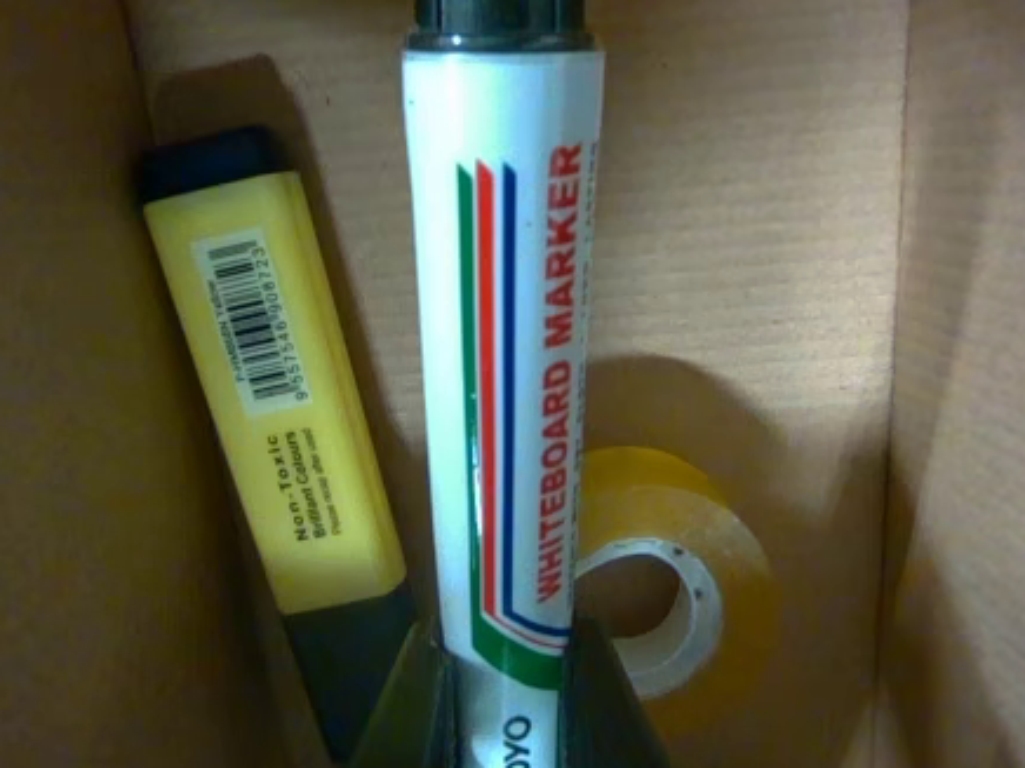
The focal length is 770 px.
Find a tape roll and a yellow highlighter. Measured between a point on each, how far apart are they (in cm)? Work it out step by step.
Tape roll: at (652, 508), depth ≈ 13.7 cm
Yellow highlighter: at (219, 182), depth ≈ 12.1 cm
Offset across the image ≈ 9.0 cm
Depth offset = 13.7 - 12.1 = 1.6 cm
Distance = √(offset across the image² + depth offset²) = √(9.0² + 1.6²) = 9.1 cm
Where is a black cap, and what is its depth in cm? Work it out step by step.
Position in the image: (497, 3)
Edges: (417, 4), (581, 4)
Apparent span = 581 - 417 = 164 px
True span ≈ 1.3 cm
Depth = focal length × true span / apparent span = 770 × 1.3 / 164 = 6.1 cm
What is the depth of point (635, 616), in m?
0.15
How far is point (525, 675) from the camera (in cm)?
8.1
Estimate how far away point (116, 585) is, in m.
0.11
